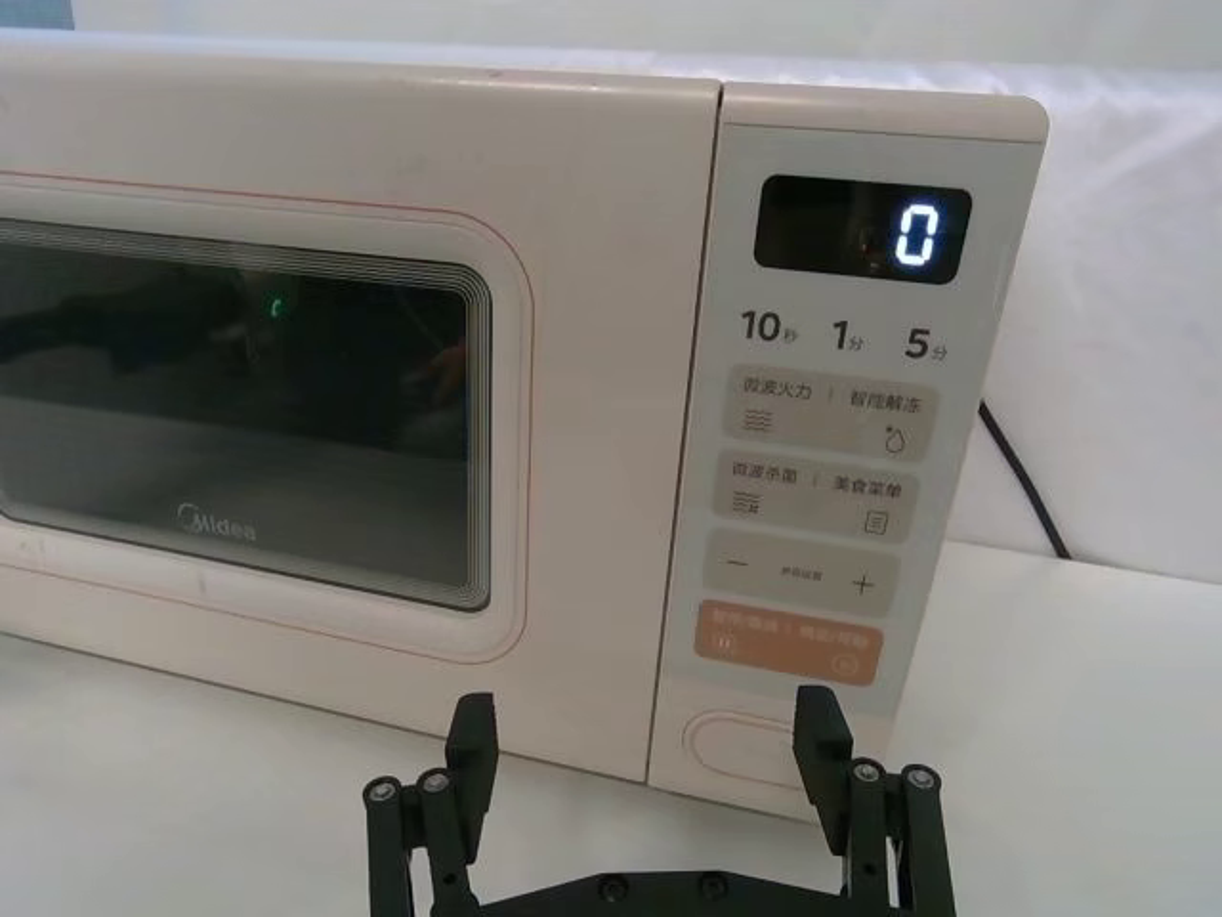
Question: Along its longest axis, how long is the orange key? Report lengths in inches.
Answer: 2.3 inches.

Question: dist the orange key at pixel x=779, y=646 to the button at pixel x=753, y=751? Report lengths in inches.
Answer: 1.8 inches.

